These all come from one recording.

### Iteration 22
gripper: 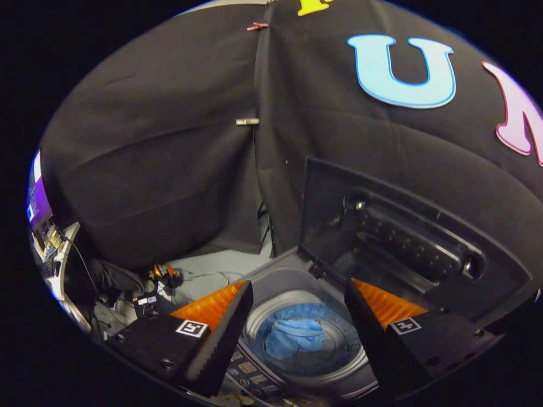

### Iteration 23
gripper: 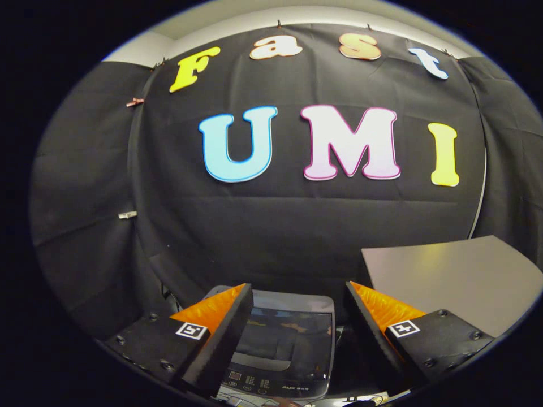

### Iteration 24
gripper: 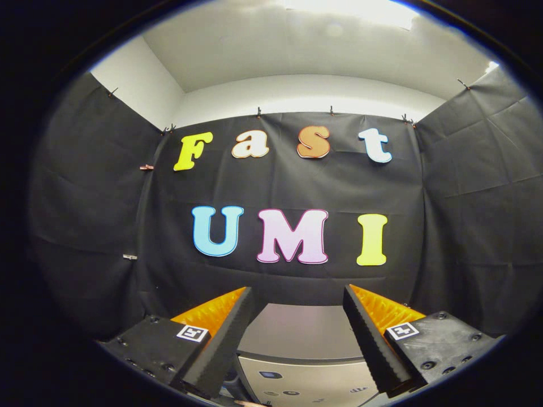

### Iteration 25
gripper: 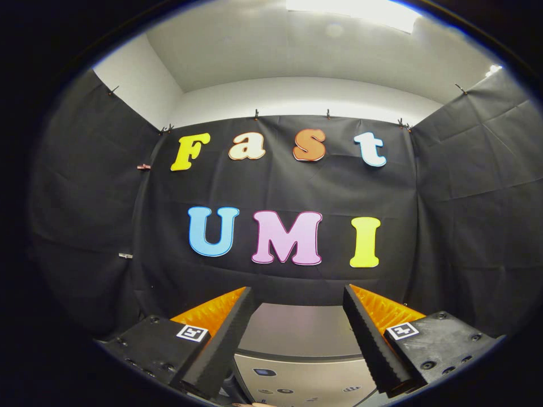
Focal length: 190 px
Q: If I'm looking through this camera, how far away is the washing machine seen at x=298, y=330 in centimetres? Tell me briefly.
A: The washing machine seen at x=298, y=330 sits about 30.6 cm away.
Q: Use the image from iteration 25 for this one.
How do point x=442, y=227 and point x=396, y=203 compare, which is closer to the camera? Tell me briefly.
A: I'd say point x=442, y=227.
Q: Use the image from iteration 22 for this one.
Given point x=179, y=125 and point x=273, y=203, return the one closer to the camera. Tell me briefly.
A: The closer one is point x=179, y=125.
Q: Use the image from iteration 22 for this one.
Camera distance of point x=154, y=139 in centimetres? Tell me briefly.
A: Maybe 62.8 cm.
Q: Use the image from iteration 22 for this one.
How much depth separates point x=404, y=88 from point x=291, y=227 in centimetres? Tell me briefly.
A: Roughly 65.7 cm farther from the camera.
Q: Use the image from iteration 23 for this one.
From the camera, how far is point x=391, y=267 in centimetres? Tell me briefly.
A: Depth: 22.0 cm.
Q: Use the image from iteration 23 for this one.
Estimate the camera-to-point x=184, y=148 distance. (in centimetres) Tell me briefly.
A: It's roughly 73.3 cm from the lens.
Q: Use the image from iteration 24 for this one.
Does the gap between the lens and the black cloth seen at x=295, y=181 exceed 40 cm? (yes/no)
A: yes
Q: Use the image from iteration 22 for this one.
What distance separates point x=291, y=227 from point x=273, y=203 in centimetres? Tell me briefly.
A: Somewhere around 17.1 cm.
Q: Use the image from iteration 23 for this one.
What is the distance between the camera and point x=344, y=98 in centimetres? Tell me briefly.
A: Estimated at 54.5 cm.
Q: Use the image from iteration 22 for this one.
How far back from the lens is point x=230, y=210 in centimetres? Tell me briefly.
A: It's 101.3 cm away.
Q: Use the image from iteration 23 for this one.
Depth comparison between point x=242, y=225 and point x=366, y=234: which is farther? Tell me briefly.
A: Point x=242, y=225, I'd say.
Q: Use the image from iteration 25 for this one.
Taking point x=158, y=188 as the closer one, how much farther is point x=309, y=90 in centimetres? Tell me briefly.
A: Point x=309, y=90 is farther by 72.5 cm.
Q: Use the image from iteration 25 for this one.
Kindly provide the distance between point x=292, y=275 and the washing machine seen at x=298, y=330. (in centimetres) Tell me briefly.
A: That's roughly 54.3 cm.
